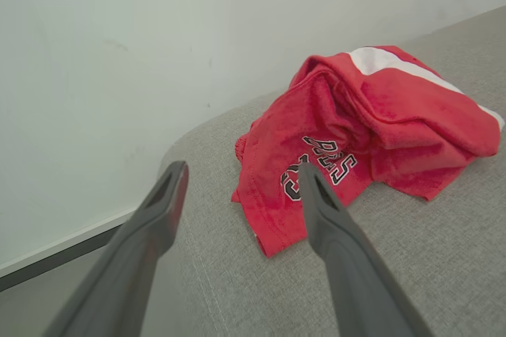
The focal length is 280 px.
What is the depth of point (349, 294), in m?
0.063
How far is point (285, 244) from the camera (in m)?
0.188
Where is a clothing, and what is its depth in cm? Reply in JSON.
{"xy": [369, 117], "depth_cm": 16.7}
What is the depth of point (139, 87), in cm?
55.2
